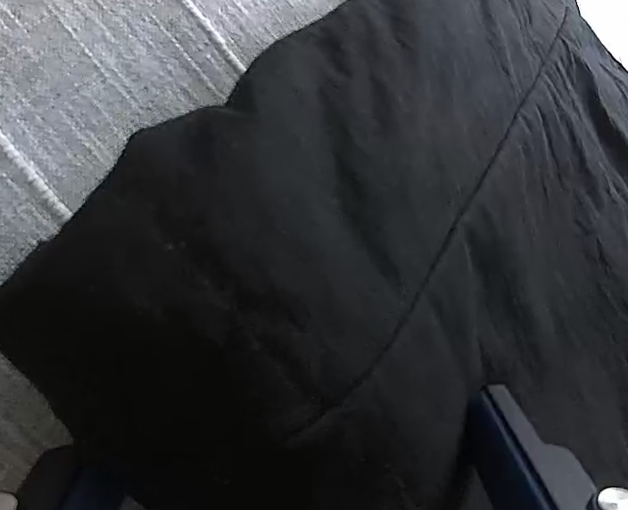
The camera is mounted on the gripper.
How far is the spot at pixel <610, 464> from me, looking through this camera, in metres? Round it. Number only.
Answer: 0.17
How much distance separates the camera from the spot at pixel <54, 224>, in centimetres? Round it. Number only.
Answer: 11
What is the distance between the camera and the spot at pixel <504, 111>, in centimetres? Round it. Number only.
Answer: 18
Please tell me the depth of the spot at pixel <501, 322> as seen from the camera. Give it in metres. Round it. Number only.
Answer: 0.14
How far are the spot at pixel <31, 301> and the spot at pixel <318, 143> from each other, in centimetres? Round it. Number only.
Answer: 7
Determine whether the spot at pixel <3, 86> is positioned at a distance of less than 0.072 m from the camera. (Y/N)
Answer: N
